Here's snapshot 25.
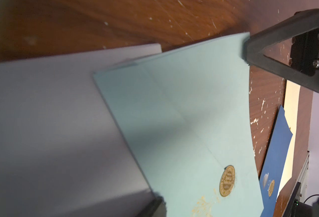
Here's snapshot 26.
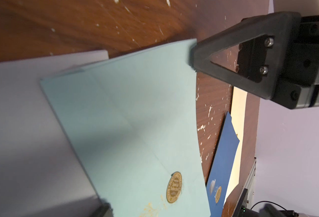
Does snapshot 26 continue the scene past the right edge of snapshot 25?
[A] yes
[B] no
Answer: A
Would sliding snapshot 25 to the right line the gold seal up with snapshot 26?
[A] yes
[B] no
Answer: B
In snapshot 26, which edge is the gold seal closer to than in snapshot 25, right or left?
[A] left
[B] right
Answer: A
